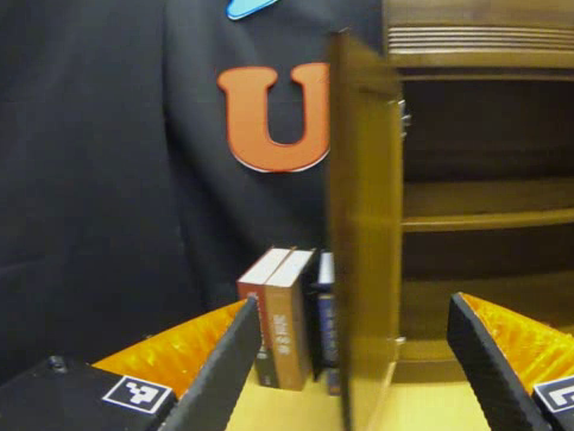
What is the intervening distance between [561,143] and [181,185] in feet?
3.058

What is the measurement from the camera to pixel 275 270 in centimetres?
56.0

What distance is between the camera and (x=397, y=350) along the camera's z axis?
1.777ft

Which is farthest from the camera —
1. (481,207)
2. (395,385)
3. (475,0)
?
(395,385)

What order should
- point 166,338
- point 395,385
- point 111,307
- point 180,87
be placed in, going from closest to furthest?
point 166,338 < point 395,385 < point 111,307 < point 180,87

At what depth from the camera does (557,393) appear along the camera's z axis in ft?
0.219

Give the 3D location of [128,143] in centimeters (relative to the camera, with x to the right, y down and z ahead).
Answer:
(-36.7, -16.5, 80.7)

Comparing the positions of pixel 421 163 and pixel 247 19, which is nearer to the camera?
pixel 421 163

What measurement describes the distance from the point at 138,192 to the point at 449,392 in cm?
78.1

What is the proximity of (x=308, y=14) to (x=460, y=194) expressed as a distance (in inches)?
24.04

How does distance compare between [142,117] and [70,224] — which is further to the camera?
[142,117]

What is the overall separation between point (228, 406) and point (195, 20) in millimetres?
987

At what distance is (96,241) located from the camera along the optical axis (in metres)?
0.754

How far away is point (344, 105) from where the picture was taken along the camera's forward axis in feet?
0.623

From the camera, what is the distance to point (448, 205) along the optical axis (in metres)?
0.525

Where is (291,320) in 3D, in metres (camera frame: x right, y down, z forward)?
(0.001, 0.174, 0.535)

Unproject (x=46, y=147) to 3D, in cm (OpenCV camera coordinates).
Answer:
(-47.0, -11.4, 62.0)

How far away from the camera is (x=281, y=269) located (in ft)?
1.851

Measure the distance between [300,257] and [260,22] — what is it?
2.149ft

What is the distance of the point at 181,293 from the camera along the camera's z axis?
0.992m

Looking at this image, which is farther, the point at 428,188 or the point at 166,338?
the point at 428,188

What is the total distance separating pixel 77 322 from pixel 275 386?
43.5 centimetres

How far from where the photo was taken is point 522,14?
325 mm
